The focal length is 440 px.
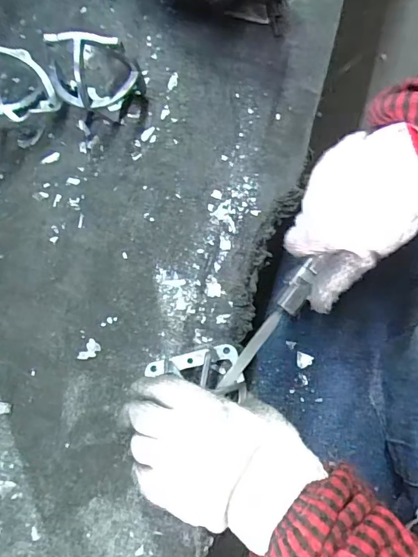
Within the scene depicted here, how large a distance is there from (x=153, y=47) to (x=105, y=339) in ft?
0.968

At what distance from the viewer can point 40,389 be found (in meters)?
0.382

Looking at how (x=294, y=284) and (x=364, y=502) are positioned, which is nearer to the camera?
(x=364, y=502)

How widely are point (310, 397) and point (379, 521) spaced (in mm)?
166

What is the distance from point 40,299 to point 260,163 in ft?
0.792

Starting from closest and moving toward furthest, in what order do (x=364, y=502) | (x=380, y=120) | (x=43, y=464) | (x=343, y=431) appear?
(x=364, y=502) → (x=380, y=120) → (x=43, y=464) → (x=343, y=431)

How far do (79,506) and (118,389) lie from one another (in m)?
0.098

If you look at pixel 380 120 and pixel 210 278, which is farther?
pixel 210 278

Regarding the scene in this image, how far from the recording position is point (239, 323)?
1.279ft

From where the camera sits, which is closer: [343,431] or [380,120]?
[380,120]

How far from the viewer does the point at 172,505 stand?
0.316m

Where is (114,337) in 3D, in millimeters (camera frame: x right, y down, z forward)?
(-85, 53, 392)

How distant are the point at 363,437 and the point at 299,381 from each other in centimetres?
7.8

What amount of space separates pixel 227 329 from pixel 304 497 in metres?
0.151

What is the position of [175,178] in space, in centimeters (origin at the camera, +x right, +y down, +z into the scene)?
(-3.2, -9.5, 41.4)

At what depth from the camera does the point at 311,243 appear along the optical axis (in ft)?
1.162

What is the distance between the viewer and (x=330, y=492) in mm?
278

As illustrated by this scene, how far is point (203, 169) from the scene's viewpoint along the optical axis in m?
0.415

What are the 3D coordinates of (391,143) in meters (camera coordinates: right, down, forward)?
(0.135, -0.100, 0.322)

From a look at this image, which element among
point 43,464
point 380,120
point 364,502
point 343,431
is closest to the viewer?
point 364,502

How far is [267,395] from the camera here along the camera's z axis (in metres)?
0.440

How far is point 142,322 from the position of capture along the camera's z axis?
1.296ft

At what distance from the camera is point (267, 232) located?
0.398 meters
